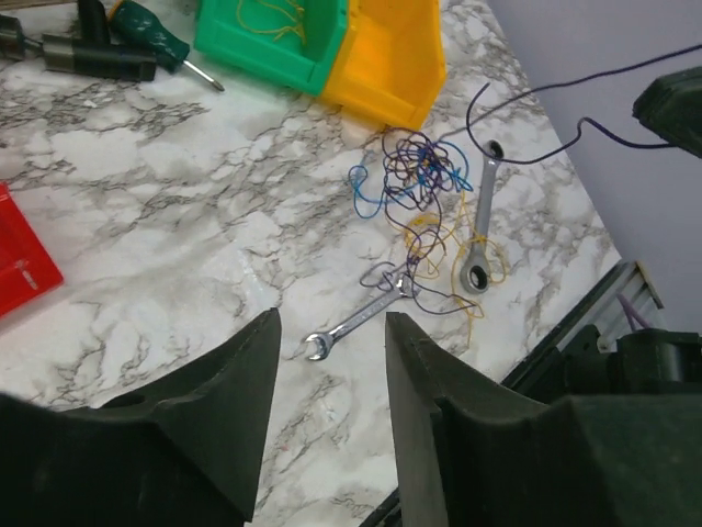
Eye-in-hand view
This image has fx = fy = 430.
In the direction the gripper is pointing, how far off is the green bin at (258, 51)? [mm] roughly 309 mm
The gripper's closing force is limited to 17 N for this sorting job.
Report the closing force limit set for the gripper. The gripper's closing force limit is 17 N.
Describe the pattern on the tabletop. The tabletop has a marble pattern with dark veins on a pale background.
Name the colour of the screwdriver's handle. The screwdriver's handle is dark green and black.
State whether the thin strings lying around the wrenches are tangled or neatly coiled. Tangled
Checking: how far is the yellow bin at (400, 66) from my camera right now? [mm] roughly 510 mm
